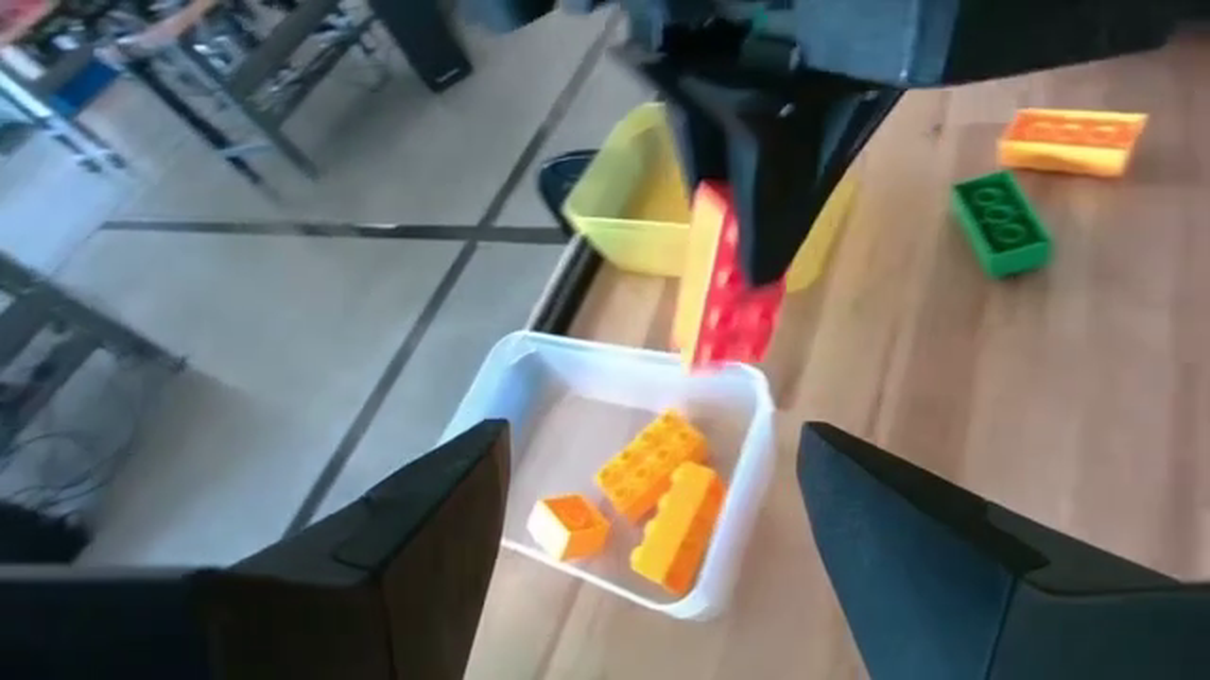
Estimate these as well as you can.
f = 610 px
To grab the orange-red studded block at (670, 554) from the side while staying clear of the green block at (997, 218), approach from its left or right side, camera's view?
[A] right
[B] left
B
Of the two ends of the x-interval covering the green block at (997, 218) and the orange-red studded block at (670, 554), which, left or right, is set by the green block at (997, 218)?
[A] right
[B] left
A
